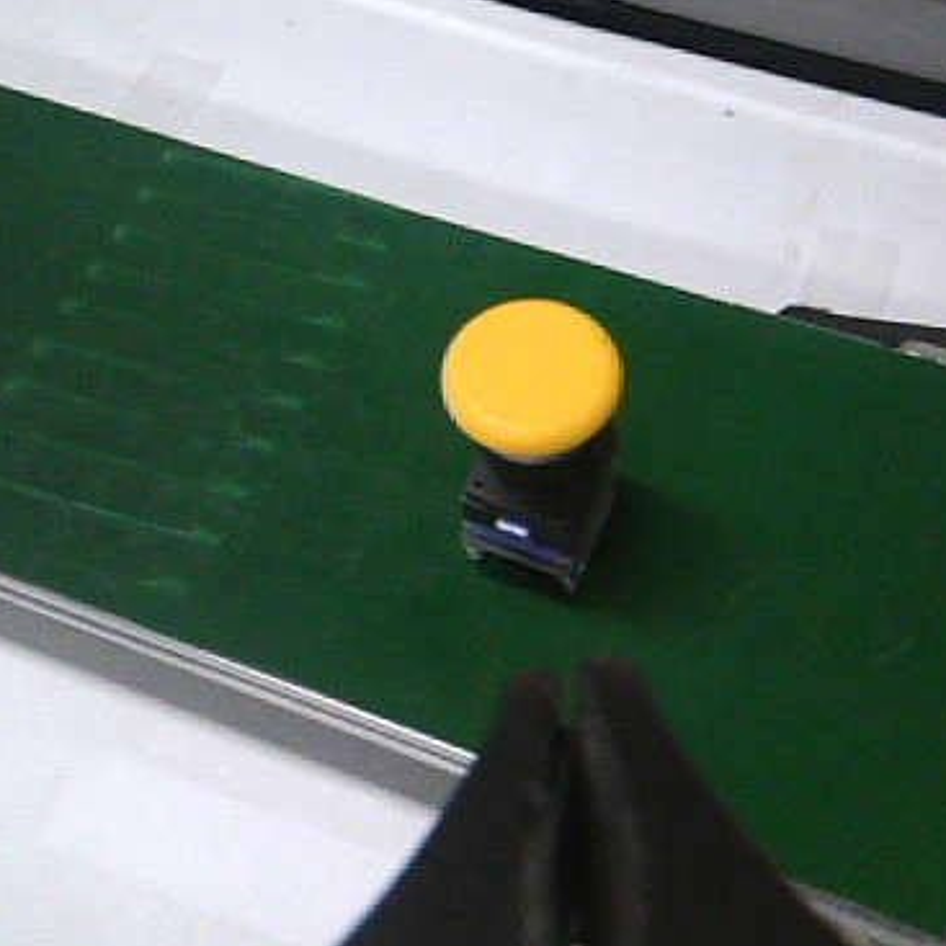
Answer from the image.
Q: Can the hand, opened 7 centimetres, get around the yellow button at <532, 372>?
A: yes
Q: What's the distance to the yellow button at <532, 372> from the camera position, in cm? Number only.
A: 26.4
